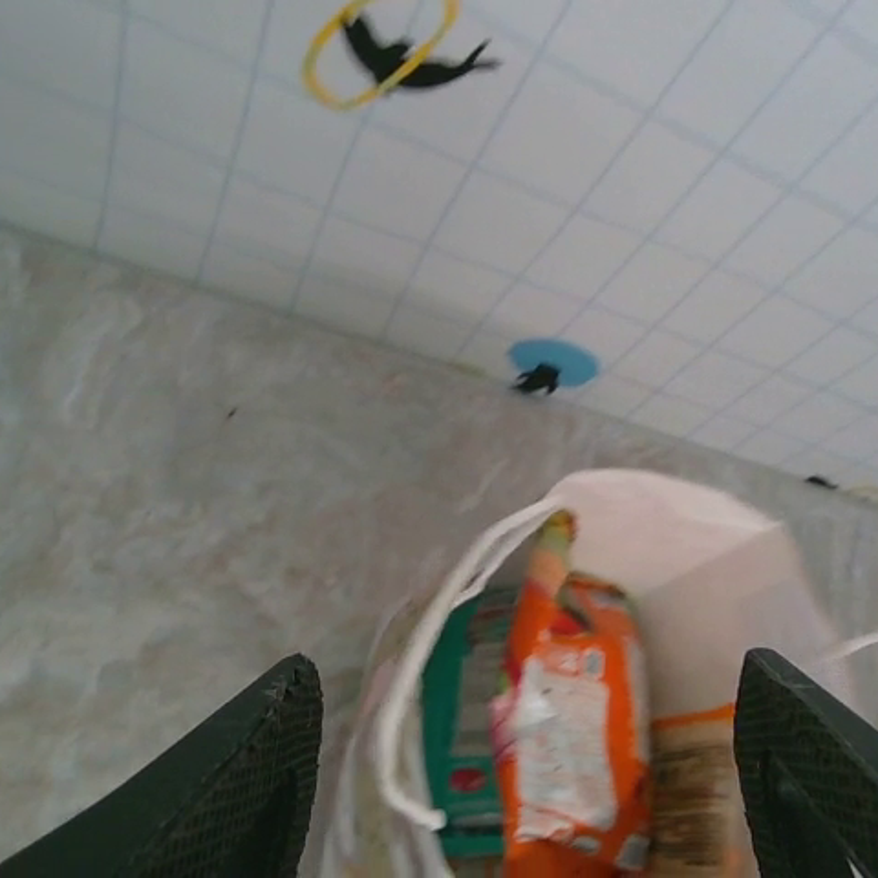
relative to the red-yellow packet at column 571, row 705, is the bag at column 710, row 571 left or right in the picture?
right
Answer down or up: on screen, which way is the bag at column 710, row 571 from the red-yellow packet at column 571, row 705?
up
